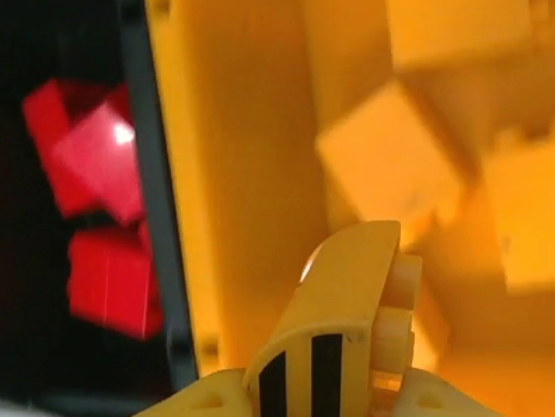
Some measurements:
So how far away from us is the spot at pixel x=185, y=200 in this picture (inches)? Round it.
6
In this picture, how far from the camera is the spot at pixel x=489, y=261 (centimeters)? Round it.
18
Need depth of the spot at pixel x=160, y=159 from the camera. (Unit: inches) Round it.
6
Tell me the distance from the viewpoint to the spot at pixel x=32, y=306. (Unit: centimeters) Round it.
23
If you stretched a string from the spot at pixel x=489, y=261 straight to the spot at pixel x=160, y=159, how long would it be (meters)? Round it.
0.11
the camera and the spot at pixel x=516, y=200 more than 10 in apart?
Nope.
